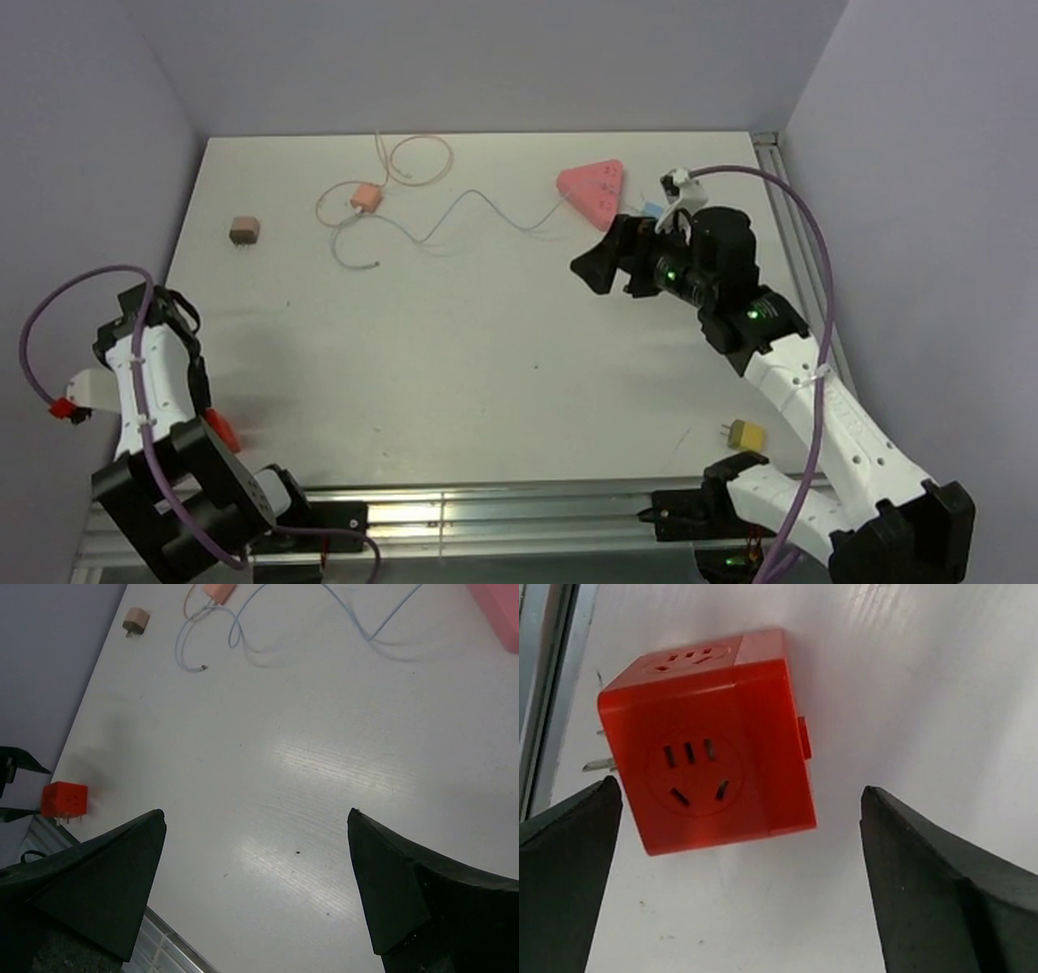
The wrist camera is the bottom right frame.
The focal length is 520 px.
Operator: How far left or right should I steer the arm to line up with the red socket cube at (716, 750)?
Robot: The arm's lateral step to align the jaws with the red socket cube at (716, 750) is 0.7 centimetres left.
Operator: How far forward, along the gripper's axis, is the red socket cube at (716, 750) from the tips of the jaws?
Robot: Ignoring sideways offset, the red socket cube at (716, 750) is ahead of the fingertips along the tool axis by 1.4 centimetres.
